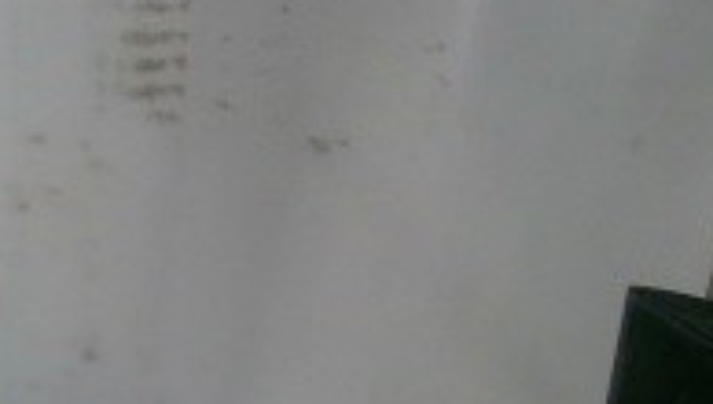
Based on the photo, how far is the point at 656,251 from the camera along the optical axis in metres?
0.35

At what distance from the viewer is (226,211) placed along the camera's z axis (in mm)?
344

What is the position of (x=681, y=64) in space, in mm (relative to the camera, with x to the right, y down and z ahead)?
(121, -51, 338)

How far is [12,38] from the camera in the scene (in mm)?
335

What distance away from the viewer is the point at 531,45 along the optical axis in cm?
33.6

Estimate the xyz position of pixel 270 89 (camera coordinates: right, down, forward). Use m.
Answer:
(-0.037, -0.046, 0.338)

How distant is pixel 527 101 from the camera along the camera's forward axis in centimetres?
33.9

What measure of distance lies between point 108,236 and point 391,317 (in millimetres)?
130

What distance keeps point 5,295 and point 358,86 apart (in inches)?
7.33

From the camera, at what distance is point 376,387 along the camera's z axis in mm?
355

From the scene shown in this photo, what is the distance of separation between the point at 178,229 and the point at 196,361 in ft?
0.20

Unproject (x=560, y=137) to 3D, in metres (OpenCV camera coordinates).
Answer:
(0.079, -0.024, 0.341)

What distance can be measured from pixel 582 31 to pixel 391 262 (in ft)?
0.38

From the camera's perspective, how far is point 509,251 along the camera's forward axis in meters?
0.35

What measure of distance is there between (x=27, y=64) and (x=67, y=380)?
146 mm

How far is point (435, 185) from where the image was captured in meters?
0.34

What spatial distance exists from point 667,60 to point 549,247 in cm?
8.2

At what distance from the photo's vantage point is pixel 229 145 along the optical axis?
34.1 cm
